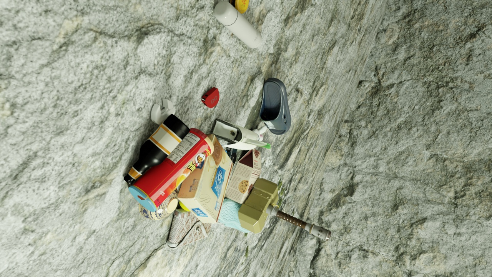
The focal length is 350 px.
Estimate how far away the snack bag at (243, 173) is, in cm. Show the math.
Opposite edges: (257, 150), (232, 200)
Actual size parallel to the image plane ≈ 21.5 cm
Size in pixels = √((257 - 232)² + (200 - 150)²) = 56 px
Distance from the camera = focal length × actual size / size in pixels = 350 × 21.5 / 56 = 134.4 cm
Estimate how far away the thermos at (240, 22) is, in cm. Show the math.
Opposite edges: (216, 4), (259, 46)
Actual size parallel to the image plane ≈ 16.5 cm
Size in pixels = √((259 - 216)² + (46 - 4)²) = 60 px
Distance from the camera = focal length × actual size / size in pixels = 350 × 16.5 / 60 = 96.2 cm
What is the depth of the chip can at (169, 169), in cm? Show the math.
Opposite edges: (139, 202), (206, 135)
Actual size parallel to the image plane ≈ 23.3 cm
Size in pixels = √((206 - 139)² + (202 - 135)²) = 95 px
Distance from the camera = focal length × actual size / size in pixels = 350 × 23.3 / 95 = 85.8 cm
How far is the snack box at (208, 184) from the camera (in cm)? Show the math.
Opposite edges: (217, 138), (193, 214)
Actual size parallel to the image plane ≈ 22.6 cm
Size in pixels = √((217 - 193)² + (214 - 138)²) = 80 px
Distance from the camera = focal length × actual size / size in pixels = 350 × 22.6 / 80 = 98.9 cm
